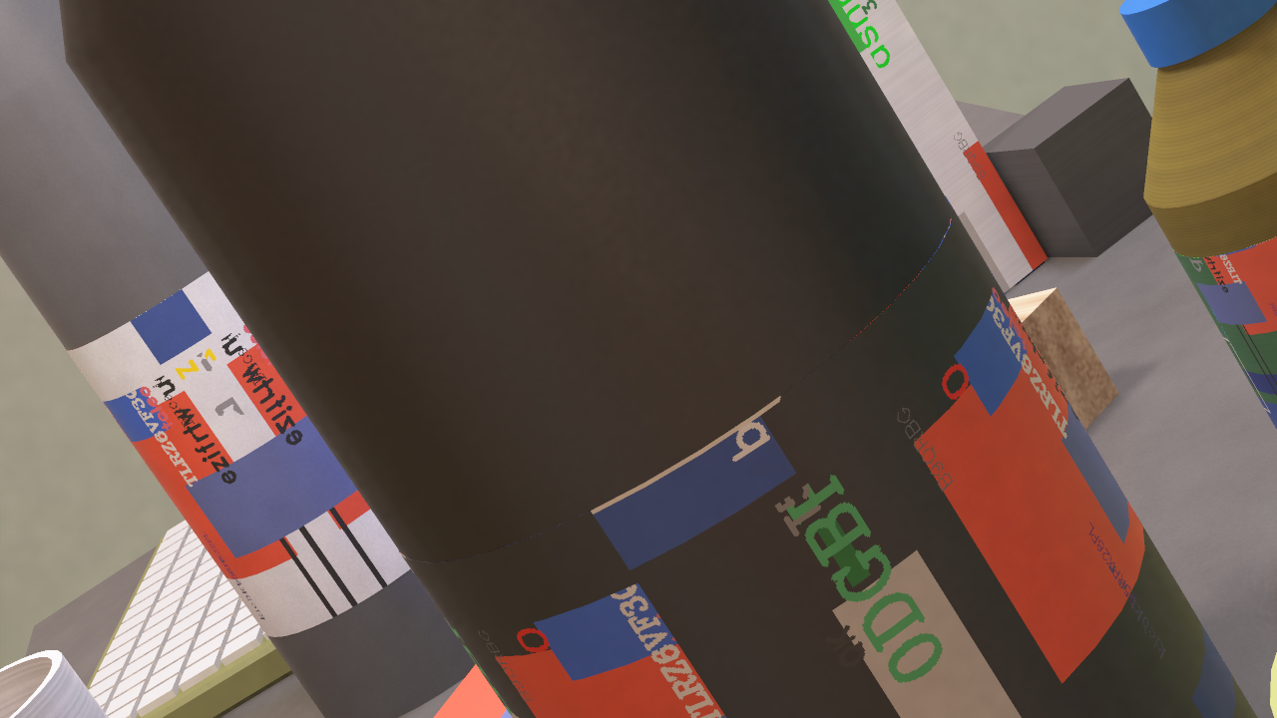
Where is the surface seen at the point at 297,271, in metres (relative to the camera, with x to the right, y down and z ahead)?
(-0.041, -0.011, 0.300)

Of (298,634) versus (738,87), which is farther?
(298,634)

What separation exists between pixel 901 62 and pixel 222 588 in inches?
15.19

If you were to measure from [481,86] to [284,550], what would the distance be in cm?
52.4

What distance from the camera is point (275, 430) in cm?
78.1

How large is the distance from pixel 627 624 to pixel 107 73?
92mm

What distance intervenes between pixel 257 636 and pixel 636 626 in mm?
648

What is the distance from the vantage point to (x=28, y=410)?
349.1cm

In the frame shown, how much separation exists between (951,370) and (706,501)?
3.6cm

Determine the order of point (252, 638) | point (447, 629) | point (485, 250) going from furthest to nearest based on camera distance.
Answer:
point (252, 638)
point (447, 629)
point (485, 250)

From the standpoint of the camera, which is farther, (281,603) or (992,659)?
(281,603)

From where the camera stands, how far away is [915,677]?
304 mm

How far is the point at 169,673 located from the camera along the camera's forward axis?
95.7 cm

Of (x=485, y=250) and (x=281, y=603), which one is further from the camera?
(x=281, y=603)

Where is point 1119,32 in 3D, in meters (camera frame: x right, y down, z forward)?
(0.667, -0.453, 3.447)

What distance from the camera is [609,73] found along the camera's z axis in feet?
0.944

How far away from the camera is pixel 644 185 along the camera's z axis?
29.0 cm

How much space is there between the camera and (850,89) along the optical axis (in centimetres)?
31.2

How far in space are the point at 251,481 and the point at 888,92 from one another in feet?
0.799

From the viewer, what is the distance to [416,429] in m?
0.303

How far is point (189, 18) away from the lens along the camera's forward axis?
0.942ft

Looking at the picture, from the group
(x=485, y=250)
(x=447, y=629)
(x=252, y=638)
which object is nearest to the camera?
(x=485, y=250)

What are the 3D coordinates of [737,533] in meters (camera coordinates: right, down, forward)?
(0.012, 0.021, 0.298)
